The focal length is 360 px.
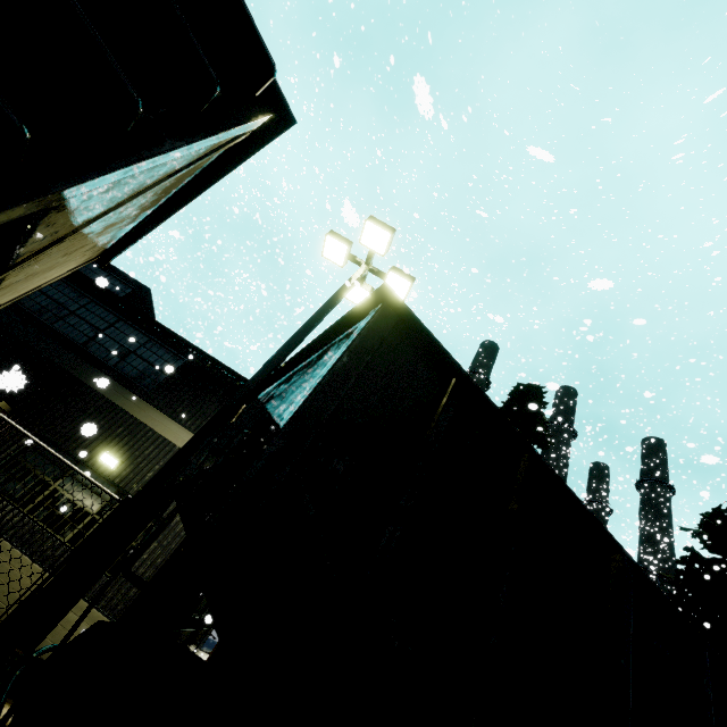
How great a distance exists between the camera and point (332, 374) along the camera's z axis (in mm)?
1809

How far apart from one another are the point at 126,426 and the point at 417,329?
10330mm

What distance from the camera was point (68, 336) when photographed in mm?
11016

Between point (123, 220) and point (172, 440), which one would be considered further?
point (172, 440)

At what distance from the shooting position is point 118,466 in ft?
30.1

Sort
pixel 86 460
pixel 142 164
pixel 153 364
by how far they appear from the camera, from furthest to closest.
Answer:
pixel 153 364 > pixel 86 460 > pixel 142 164

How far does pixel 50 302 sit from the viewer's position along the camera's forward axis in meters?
11.5

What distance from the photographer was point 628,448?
27.8 feet

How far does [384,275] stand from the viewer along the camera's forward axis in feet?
29.2

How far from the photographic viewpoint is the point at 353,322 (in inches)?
96.0

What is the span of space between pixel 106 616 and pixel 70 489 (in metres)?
3.09

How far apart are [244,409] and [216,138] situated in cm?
278

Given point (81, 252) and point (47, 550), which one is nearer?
point (81, 252)

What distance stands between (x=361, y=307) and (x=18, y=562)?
10172 mm

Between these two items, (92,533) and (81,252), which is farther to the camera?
(92,533)

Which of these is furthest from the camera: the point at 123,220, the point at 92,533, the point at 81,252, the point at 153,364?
the point at 153,364

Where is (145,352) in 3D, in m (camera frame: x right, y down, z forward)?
(-6.79, -0.34, 11.35)

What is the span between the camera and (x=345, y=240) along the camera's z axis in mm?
8844

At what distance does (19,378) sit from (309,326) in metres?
4.81

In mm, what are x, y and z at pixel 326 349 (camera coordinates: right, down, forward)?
(-266, -102, 2615)

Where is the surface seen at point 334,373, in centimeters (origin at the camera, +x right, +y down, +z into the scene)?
(-14, 5, 182)

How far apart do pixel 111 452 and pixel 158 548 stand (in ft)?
9.13

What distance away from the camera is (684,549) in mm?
15180
